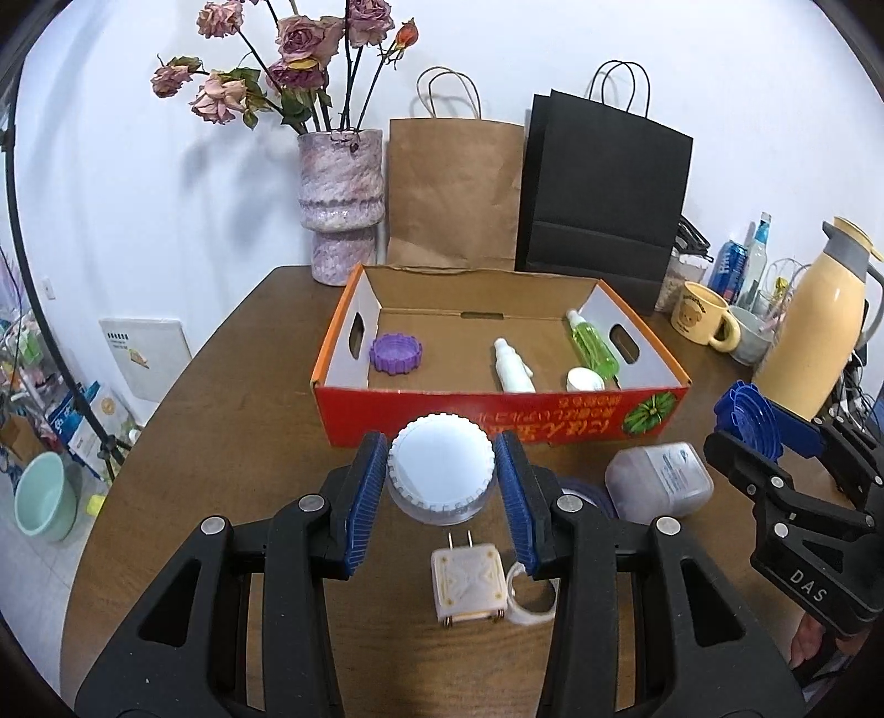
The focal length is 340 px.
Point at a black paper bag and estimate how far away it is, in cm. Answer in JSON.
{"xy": [603, 173], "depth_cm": 39.8}
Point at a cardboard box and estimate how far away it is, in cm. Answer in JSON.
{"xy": [456, 310], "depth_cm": 45.2}
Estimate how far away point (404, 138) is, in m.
0.44
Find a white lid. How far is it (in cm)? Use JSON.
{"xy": [581, 380], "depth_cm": 33.2}
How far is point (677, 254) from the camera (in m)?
0.45
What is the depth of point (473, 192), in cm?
46.4
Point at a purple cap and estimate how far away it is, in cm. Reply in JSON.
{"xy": [397, 352], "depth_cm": 34.5}
